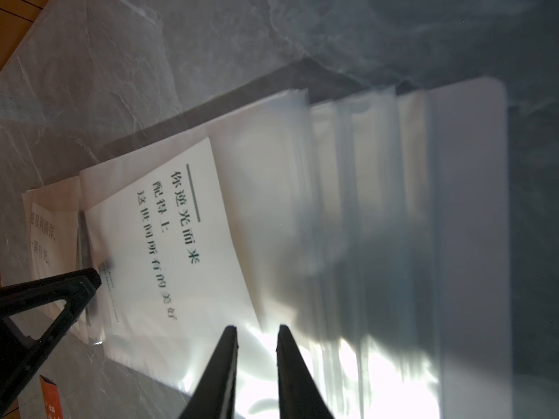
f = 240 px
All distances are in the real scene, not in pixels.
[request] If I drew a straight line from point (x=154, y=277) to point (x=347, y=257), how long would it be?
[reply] 4.4 inches
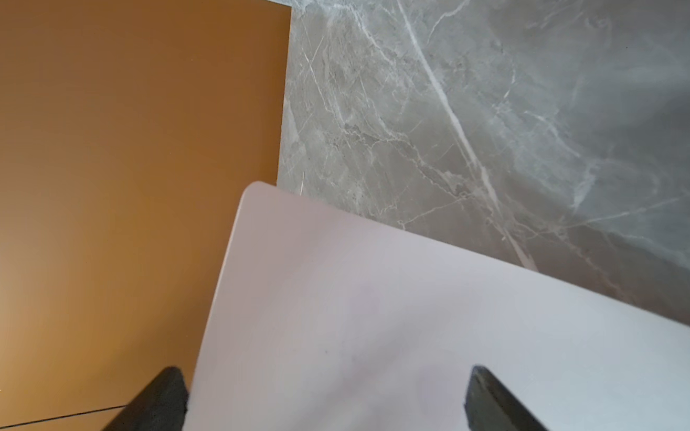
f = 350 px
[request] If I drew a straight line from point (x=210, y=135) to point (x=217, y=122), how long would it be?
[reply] 0.8 inches
